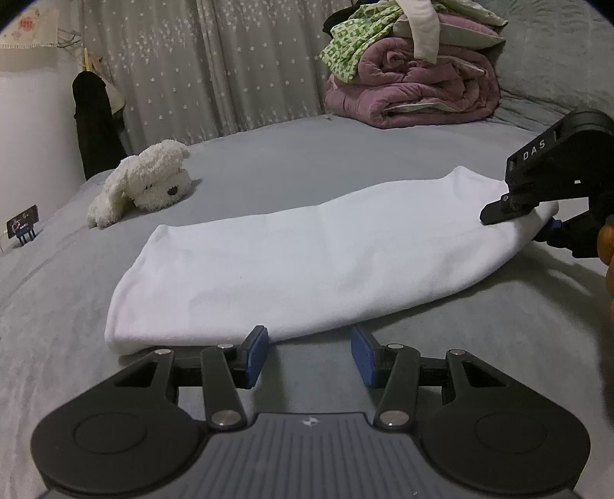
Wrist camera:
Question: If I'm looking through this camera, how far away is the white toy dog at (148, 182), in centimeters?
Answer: 43.3

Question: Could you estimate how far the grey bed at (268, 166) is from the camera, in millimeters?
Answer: 546

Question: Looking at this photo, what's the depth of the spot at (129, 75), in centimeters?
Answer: 168.8

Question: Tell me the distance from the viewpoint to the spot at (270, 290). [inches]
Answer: 7.4

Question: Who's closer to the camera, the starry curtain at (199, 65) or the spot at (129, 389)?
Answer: spot at (129, 389)

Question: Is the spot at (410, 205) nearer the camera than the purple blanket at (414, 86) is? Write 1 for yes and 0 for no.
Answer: 1

